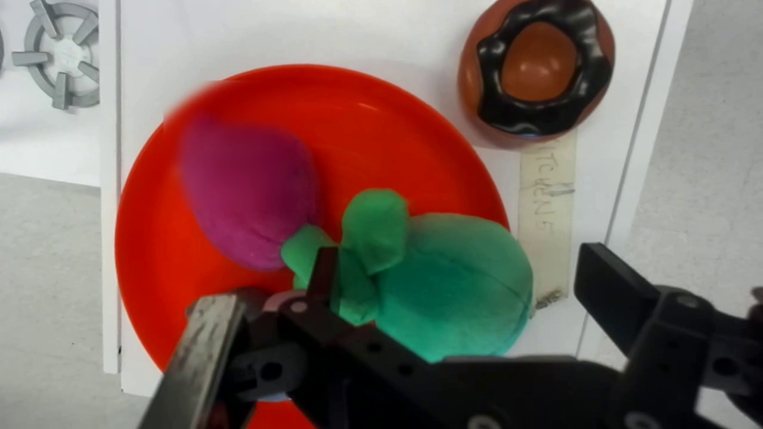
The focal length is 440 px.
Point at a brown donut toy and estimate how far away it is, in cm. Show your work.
Pixel: (536, 65)
Opposite edges: (459, 71), (611, 71)
Span in pixels = 611 - 459 = 152 px
True span ≈ 5.8 cm
Depth = focal length · true span / span in pixels = 440 · 5.8 / 152 = 16.8 cm
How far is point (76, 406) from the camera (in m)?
1.298
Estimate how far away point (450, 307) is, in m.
0.155
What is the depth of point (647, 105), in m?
0.193
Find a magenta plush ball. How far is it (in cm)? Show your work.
Pixel: (254, 191)
Opposite edges: (180, 183), (320, 209)
Span in pixels = √((320 - 180)² + (209 - 183)²) = 142 px
True span ≈ 5.9 cm
Depth = focal length · true span / span in pixels = 440 · 5.9 / 142 = 18.3 cm
